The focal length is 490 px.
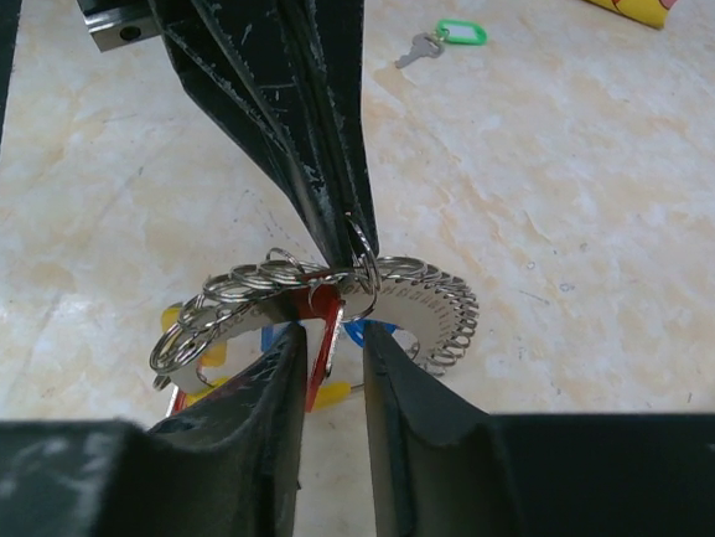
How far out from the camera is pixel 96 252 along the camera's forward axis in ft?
0.781

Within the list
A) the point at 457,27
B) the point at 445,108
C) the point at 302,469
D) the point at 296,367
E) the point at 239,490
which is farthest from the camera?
the point at 457,27

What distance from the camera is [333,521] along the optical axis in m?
0.205

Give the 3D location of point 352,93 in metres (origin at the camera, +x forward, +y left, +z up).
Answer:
(0.111, 0.001, 0.040)

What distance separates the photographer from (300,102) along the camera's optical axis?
0.107 metres

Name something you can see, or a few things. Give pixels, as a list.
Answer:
- red tag (321, 351)
- keyring (431, 304)

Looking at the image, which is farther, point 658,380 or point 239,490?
point 658,380

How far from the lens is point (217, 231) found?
25.9cm

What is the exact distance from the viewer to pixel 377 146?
1.039ft

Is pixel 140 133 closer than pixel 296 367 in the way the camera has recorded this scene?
No

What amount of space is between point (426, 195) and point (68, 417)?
0.735 feet

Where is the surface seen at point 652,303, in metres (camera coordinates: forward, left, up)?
(0.307, -0.187, -0.022)

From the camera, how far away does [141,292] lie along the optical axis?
0.767ft

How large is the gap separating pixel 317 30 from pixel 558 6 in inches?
18.05

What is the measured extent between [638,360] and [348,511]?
19.1cm

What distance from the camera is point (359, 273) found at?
133 mm

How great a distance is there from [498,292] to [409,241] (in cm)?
6.0

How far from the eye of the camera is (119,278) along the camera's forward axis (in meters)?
0.234
